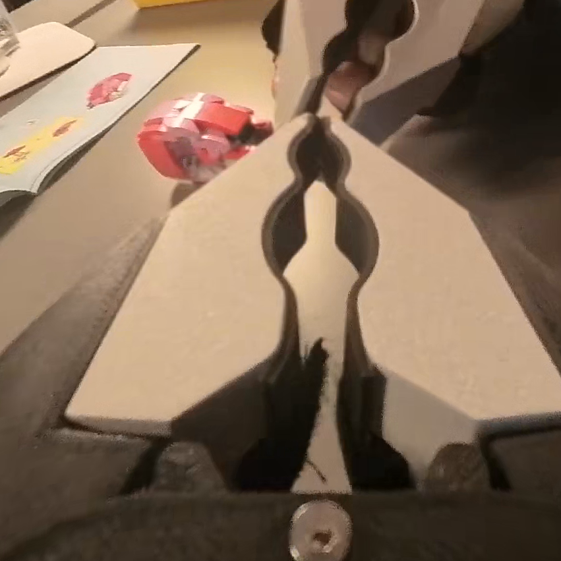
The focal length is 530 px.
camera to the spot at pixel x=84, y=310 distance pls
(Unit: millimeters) Approximately 84 mm.
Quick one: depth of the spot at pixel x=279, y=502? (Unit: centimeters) I'd estimate 6 cm.
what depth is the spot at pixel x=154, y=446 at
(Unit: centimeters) 7 cm.
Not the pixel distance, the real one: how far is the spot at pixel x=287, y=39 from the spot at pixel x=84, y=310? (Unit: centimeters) I'd say 12 cm.
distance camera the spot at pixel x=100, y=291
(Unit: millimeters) About 86 mm from the camera.
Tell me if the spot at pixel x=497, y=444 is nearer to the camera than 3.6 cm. nope
